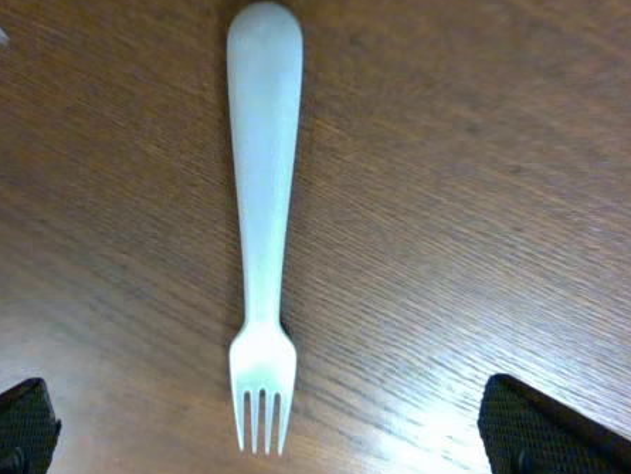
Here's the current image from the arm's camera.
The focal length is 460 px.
Along its own axes, the gripper should go toward the fork by 0.1 centimetres left and 6.6 centimetres up.
The axial distance from the jaws to the fork is 7.1 centimetres.
